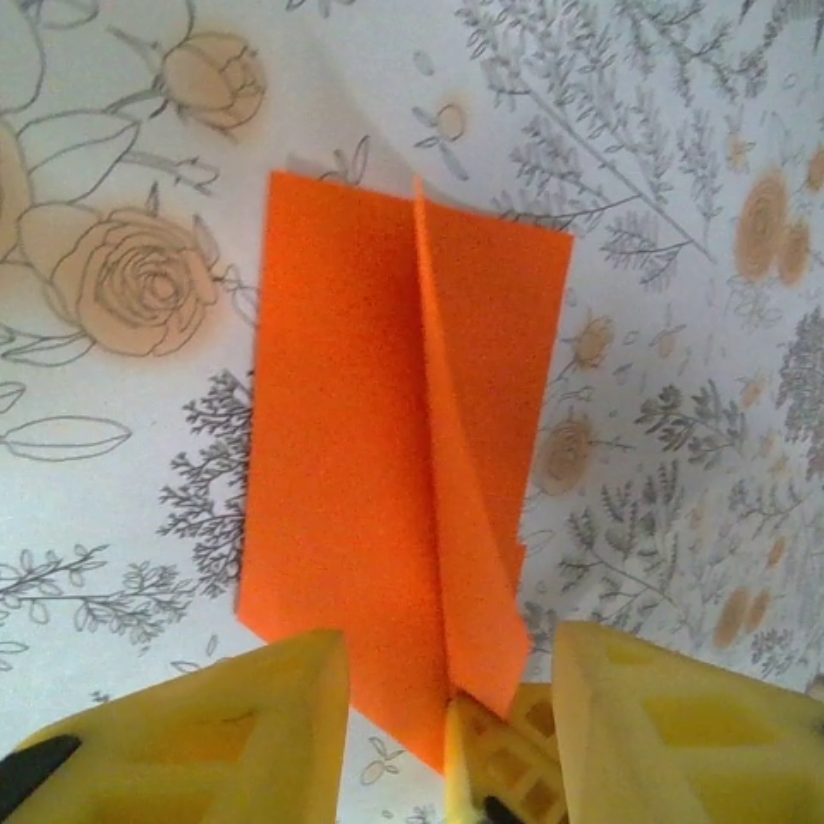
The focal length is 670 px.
Determine the left-right offset of the sheet @ (339, 448) from the fingertips. In centimeters, please.
2.6 to the left
Along the approach axis, how far is the sheet @ (339, 448) ahead of the jaws, in centimeters?
7.0
